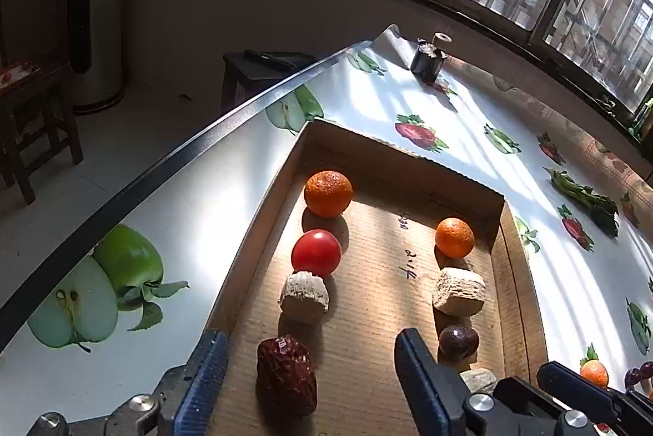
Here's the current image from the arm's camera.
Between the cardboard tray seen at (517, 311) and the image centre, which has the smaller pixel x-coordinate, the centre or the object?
The centre.
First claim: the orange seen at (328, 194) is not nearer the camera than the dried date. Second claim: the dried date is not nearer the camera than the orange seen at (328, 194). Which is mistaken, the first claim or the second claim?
The second claim.
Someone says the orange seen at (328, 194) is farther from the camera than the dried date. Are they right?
Yes.
